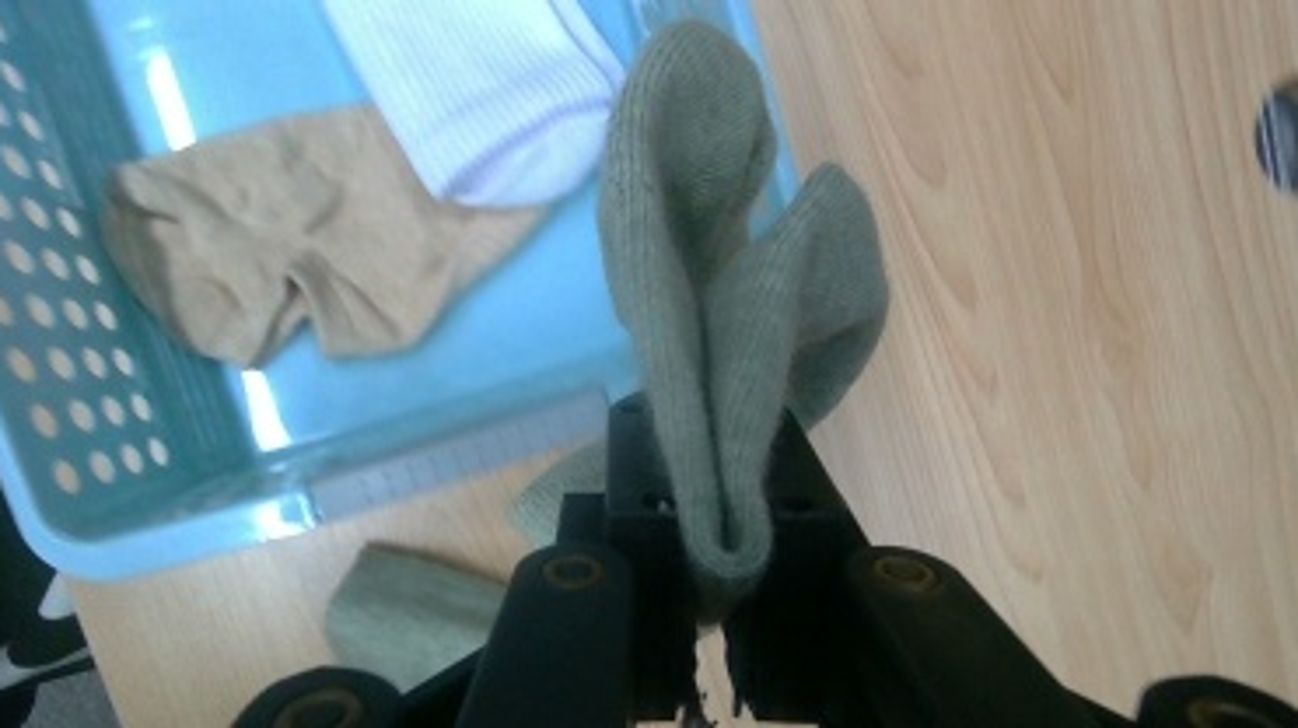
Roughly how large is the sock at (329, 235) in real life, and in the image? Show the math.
Actual size ~ 11.9 cm
Edge pixels: (121, 270), (484, 210)
Size in pixels = sqrt((484 - 121)**2 + (270 - 210)**2) = 368 px
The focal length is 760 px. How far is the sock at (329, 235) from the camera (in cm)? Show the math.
Depth = focal length * actual size / size in pixels = 760 * 11.9 / 368 = 24.6 cm
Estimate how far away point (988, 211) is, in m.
0.30
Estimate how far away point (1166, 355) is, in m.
0.32
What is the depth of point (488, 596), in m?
0.27
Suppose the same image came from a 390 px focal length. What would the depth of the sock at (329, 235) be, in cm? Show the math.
Depth = focal length * actual size / size in pixels = 390 * 11.9 / 368 = 12.6 cm
